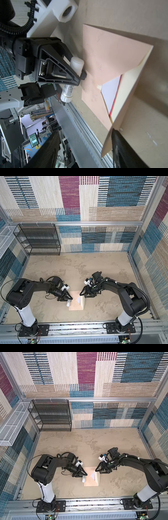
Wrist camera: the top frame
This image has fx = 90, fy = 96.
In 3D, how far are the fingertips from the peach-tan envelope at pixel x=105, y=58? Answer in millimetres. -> 95
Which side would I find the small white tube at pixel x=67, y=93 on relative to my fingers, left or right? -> left
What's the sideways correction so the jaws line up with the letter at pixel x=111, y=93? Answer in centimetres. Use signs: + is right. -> 4.1
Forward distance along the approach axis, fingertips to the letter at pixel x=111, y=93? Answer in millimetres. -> 60
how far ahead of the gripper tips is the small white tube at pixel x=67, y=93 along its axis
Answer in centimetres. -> 10.1
